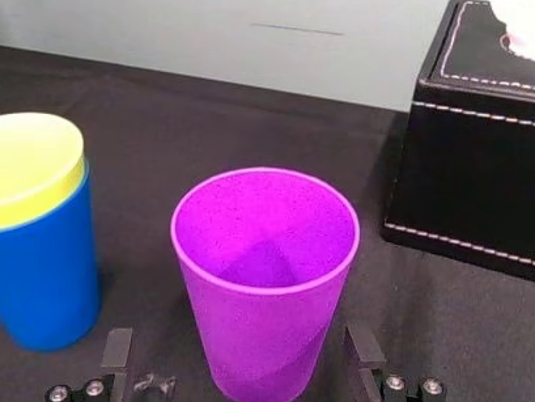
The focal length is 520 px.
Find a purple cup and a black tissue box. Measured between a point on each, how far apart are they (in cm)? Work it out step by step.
Purple cup: pixel (263, 236), depth ≈ 21.7 cm
Black tissue box: pixel (508, 180), depth ≈ 23.1 cm
Offset across the image ≈ 11.5 cm
Depth offset = 23.1 - 21.7 = 1.4 cm
Total distance = √(offset across the image² + depth offset²) = √(11.5² + 1.4²) = 11.6 cm
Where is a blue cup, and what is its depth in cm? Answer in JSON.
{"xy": [32, 269], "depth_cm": 19.4}
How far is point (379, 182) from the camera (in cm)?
32.4
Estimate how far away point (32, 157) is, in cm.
22.8
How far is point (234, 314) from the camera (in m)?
0.16
